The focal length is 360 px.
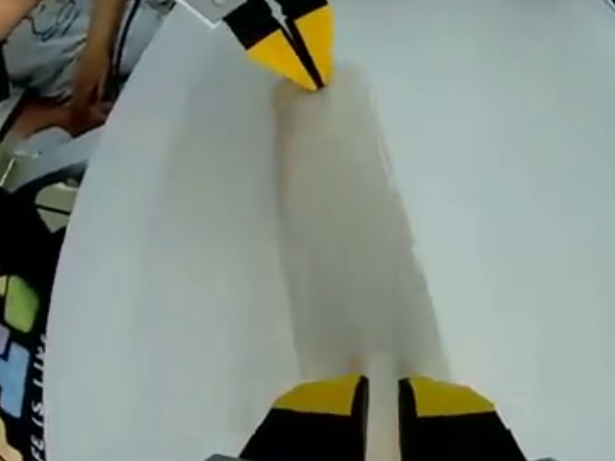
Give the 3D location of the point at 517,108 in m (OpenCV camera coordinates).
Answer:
(0.141, -0.085, 0.203)

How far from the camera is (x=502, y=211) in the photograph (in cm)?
17.1

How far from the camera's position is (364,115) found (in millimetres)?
218

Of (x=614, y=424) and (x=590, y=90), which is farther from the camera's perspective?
(x=590, y=90)

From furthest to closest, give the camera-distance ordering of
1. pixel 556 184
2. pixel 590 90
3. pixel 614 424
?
pixel 590 90 > pixel 556 184 > pixel 614 424

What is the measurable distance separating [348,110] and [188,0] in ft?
0.409

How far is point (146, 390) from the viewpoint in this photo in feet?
0.526

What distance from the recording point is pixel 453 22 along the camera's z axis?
0.857ft

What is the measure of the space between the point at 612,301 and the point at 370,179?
153mm

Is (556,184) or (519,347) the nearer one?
(519,347)

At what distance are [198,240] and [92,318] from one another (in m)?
0.087

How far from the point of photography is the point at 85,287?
0.196 meters

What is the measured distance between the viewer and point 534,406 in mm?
124

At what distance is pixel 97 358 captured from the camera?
0.173m

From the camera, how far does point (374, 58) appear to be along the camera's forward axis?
24.7 cm

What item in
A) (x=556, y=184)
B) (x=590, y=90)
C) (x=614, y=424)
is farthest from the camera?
(x=590, y=90)

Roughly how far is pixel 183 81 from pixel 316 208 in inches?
7.05

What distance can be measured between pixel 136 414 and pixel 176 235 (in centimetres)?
10.4

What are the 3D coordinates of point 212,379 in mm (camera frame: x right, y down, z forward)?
(-49, 71, 159)

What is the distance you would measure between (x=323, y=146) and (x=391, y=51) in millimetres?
110

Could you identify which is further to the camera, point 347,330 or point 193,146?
point 193,146

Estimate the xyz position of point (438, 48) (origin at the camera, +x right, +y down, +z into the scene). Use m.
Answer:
(0.099, -0.147, 0.244)

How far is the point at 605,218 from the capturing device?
0.156 m
